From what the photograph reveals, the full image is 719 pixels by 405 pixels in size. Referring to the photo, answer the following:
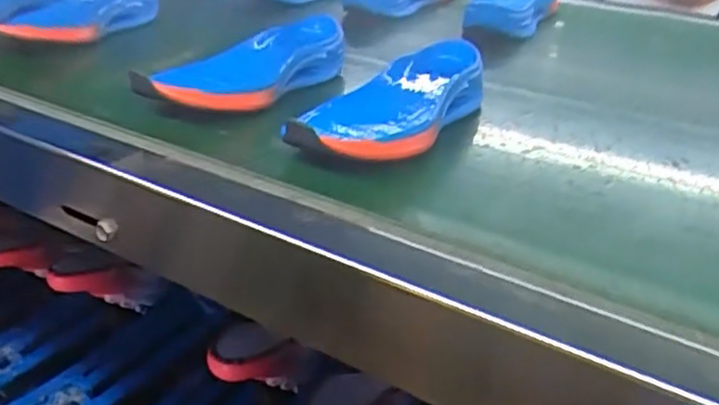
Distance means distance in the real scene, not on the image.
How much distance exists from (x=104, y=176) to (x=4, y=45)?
31.8 cm

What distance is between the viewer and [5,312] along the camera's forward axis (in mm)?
987

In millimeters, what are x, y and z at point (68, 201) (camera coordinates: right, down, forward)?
(-227, -1, 537)

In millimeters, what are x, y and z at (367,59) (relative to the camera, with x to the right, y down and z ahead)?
(8, -150, 728)

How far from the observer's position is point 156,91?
551 millimetres

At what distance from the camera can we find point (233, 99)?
55.9 centimetres

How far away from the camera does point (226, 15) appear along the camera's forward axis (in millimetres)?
900

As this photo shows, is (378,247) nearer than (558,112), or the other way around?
(378,247)

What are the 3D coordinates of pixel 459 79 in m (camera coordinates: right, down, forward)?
(0.081, -0.100, 0.559)

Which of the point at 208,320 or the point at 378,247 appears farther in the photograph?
the point at 208,320

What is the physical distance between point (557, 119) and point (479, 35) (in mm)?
211

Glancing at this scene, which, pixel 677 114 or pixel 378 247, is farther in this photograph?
pixel 677 114

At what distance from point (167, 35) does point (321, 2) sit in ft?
0.659

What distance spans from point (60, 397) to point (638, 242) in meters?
0.701

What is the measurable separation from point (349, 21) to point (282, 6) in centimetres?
10.0

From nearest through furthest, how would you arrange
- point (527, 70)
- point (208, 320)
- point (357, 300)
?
point (357, 300)
point (527, 70)
point (208, 320)

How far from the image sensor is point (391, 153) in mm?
482

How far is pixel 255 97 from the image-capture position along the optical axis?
22.35 inches

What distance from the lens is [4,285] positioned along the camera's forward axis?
0.988m

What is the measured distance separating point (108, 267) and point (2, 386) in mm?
194

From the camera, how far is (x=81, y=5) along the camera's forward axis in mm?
851

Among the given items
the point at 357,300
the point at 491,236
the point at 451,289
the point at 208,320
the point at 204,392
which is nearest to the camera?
the point at 451,289

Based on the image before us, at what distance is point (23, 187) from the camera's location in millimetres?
567
